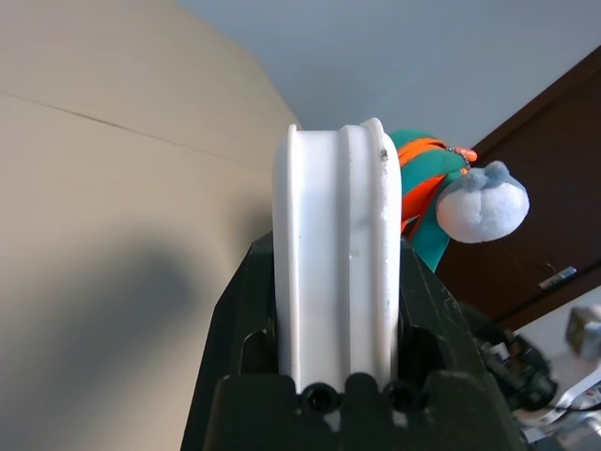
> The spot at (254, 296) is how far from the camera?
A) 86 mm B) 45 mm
A
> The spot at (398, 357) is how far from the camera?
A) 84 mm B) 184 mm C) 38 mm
A
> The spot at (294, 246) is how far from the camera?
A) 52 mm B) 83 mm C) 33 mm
B
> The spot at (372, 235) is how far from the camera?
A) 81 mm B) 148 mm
A
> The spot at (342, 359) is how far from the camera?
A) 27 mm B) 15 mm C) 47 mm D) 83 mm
D
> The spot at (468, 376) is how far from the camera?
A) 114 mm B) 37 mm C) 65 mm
C
